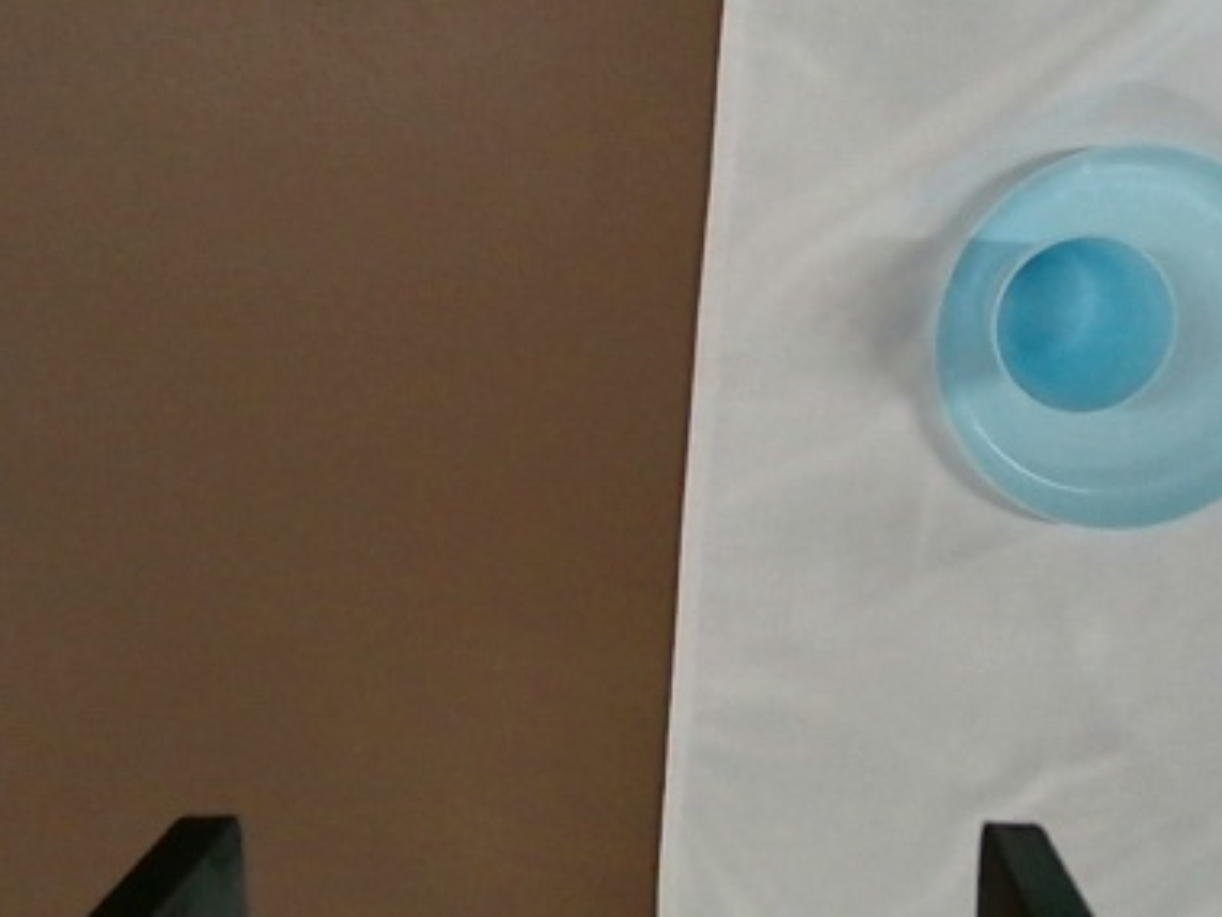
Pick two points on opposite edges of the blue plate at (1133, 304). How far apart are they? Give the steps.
Real size ~ 18.2 cm
Edges: (1128, 149), (1128, 526)
Size in pixels = 526 - 149 = 377 px
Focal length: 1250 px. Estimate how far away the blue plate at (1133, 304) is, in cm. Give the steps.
Distance from the camera = focal length * real size / size in pixels = 1250 * 18.2 / 377 = 60.3 cm
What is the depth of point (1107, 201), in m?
0.585
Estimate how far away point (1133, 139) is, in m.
0.585
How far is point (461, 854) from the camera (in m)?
0.672
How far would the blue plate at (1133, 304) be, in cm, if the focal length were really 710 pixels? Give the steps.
Distance from the camera = focal length * real size / size in pixels = 710 * 18.2 / 377 = 34.3 cm
